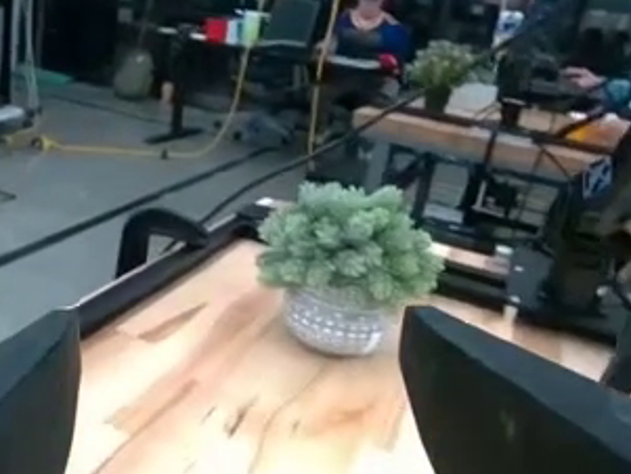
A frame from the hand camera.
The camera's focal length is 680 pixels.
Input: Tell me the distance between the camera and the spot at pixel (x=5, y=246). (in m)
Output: roughly 2.76 m
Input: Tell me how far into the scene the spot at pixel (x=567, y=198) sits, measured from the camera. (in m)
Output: roughly 0.76 m
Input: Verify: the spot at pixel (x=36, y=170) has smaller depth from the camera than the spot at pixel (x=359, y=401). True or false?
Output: false
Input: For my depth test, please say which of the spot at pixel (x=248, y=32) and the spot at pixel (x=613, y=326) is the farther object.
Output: the spot at pixel (x=248, y=32)
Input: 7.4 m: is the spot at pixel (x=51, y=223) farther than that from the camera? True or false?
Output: false
